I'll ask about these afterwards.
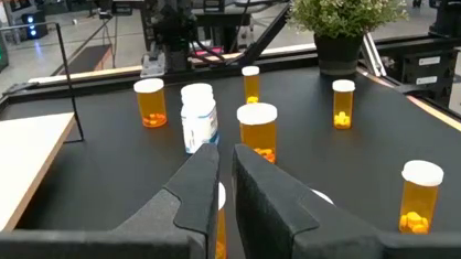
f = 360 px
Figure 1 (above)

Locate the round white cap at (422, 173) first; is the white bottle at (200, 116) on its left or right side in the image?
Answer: Left
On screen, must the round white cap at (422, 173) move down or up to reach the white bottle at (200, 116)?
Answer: Up
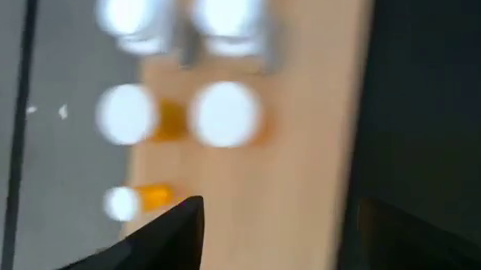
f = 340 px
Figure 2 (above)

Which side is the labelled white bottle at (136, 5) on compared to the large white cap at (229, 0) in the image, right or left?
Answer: Left
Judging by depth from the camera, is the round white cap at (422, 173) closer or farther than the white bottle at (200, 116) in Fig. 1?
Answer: Closer
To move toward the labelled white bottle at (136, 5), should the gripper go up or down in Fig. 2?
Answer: Up
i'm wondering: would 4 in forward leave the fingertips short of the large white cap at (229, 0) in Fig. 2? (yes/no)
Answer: Yes
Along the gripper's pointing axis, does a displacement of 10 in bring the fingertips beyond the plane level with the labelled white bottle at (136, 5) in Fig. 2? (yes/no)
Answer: Yes
